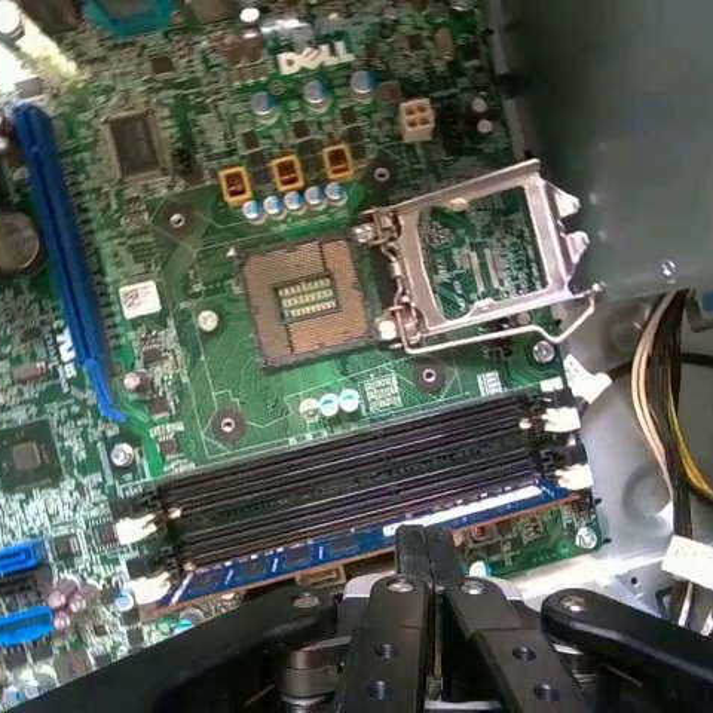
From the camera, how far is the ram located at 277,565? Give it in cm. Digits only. 19.3
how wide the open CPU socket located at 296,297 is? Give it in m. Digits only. 0.039
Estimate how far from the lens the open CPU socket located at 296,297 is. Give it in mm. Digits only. 211
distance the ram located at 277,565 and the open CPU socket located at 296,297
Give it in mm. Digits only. 92
